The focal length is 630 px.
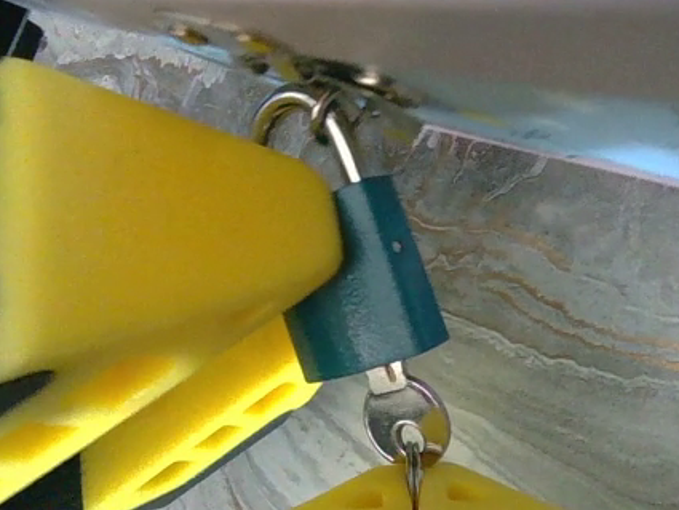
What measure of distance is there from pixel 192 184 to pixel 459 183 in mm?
68

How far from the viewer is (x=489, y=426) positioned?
0.368ft

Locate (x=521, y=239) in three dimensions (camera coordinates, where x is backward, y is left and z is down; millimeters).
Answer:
(-113, -34, -3)

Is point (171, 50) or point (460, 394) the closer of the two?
point (460, 394)

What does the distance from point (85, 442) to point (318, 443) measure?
0.254 feet

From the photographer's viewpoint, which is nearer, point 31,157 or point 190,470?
point 31,157

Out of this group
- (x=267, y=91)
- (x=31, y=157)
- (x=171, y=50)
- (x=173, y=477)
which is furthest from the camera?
(x=171, y=50)

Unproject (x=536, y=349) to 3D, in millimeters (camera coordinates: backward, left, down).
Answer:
(-107, -35, 17)

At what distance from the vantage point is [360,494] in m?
0.081

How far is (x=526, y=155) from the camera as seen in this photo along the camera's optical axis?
0.376ft

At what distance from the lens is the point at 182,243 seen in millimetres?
69

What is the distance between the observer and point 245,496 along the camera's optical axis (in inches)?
6.56

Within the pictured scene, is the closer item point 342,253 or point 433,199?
point 342,253

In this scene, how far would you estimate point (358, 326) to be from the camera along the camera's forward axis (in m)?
0.084

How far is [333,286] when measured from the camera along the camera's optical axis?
0.282 feet

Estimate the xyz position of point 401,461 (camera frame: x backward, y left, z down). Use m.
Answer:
(-0.093, -0.009, 0.031)

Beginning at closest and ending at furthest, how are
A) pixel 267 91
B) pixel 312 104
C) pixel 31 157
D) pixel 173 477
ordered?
1. pixel 31 157
2. pixel 312 104
3. pixel 173 477
4. pixel 267 91

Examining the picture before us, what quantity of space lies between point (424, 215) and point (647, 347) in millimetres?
55

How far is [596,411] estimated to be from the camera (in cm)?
9.7

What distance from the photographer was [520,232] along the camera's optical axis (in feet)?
0.371

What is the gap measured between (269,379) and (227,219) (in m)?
0.037

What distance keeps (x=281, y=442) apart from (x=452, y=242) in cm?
7.0
